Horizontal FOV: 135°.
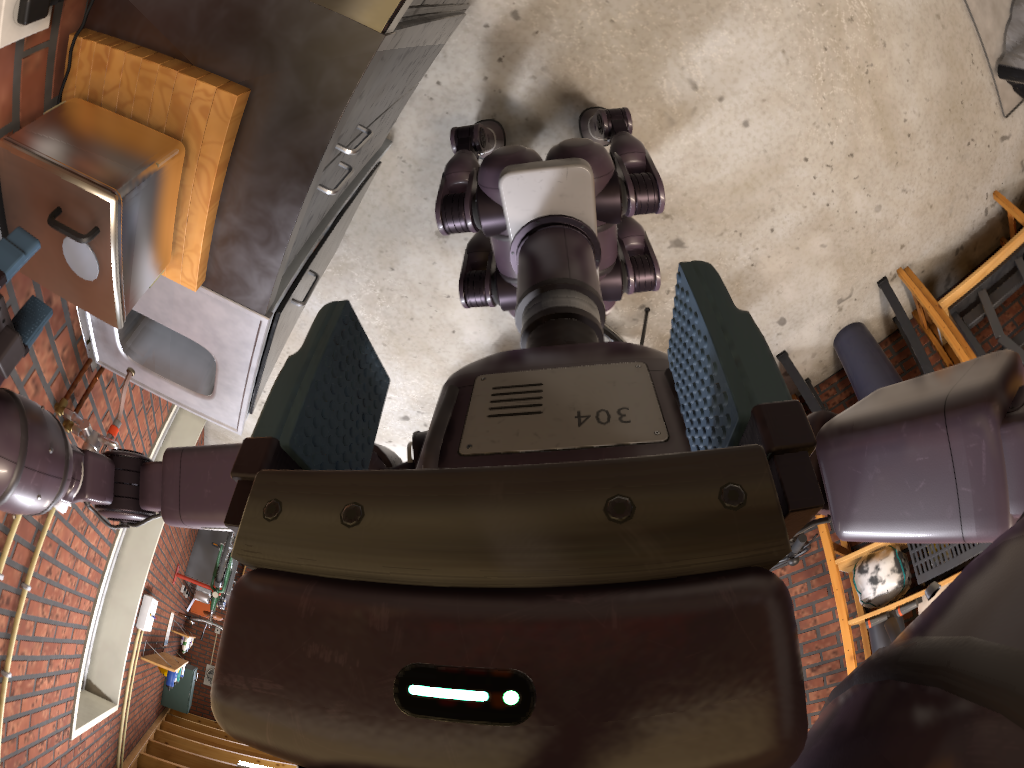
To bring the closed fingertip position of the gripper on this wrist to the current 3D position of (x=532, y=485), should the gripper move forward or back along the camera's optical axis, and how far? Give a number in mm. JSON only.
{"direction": "back", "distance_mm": 64}

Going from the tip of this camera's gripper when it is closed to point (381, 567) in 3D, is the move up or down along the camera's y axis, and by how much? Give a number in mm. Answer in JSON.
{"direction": "down", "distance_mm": 46}

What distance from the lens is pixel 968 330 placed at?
1.141 meters

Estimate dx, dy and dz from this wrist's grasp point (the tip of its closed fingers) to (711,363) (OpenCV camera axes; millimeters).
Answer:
(43, 13, -41)

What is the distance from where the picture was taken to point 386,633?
0.174 feet

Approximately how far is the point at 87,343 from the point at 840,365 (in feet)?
10.229

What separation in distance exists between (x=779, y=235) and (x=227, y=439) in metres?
3.588

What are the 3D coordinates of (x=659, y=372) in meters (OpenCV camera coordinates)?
(0.166, -0.013, 0.472)

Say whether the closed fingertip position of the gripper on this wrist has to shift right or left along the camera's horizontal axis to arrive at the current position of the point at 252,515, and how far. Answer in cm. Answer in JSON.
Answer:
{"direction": "left", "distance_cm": 5.0}

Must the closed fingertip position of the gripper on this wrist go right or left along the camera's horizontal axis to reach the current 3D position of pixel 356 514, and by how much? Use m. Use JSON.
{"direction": "left", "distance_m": 0.027}

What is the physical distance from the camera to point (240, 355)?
0.739 metres

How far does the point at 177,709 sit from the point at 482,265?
18.421 feet

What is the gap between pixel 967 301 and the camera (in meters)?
1.163

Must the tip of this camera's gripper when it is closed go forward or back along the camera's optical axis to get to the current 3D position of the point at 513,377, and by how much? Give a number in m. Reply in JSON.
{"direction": "forward", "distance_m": 0.370}

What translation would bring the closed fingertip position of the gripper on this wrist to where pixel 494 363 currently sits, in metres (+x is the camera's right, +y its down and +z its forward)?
(-0.023, -0.008, 0.407)

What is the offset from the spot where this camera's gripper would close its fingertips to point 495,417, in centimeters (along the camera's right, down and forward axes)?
(-1.8, 5.2, 31.6)

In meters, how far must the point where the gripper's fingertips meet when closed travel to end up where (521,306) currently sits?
0.628

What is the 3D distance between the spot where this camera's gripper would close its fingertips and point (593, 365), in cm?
37.7

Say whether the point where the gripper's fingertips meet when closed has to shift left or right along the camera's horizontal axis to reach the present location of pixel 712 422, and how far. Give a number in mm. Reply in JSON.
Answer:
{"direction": "right", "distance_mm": 45}

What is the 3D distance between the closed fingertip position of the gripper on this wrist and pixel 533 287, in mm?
614
